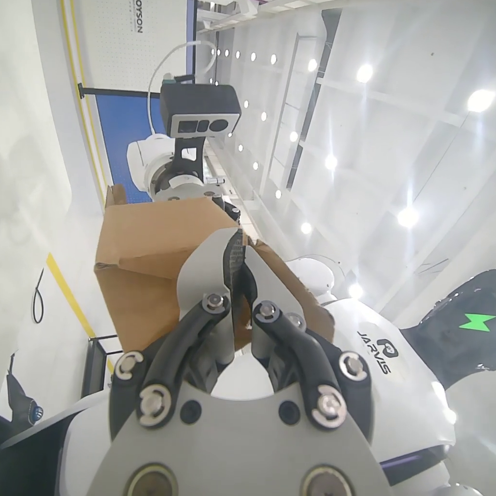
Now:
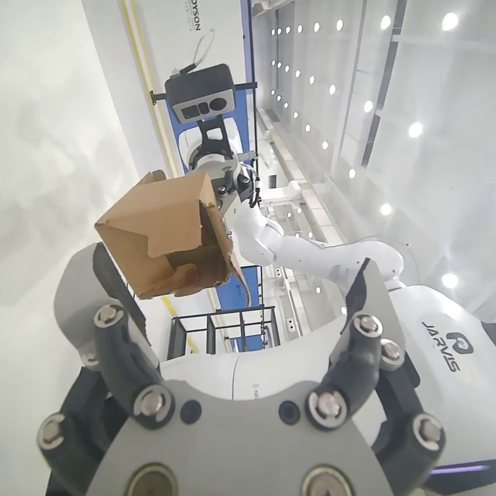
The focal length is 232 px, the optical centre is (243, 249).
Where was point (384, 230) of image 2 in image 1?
[305, 246]
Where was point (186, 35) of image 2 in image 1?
[127, 35]
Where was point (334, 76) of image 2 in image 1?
[266, 104]
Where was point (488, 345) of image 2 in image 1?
[408, 349]
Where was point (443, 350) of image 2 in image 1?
[376, 356]
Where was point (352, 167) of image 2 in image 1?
[279, 189]
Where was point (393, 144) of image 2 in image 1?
[313, 172]
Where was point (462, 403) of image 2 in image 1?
[395, 400]
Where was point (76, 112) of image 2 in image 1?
[5, 95]
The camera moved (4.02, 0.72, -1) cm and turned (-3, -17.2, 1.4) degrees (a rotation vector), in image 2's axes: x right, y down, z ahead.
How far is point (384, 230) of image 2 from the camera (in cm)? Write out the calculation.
In image 1: (305, 246)
Lens distortion: small
Without the rotation = (305, 246) rotated by (3, 17.2, -1.4) degrees = (389, 230)
Shift in x = 389 − 384 = 5 px, too small to triangulate
Depth ≈ 507.9 cm
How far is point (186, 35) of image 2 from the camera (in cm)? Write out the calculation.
In image 1: (127, 35)
Lens distortion: too large to triangulate
Depth ≈ 211.0 cm
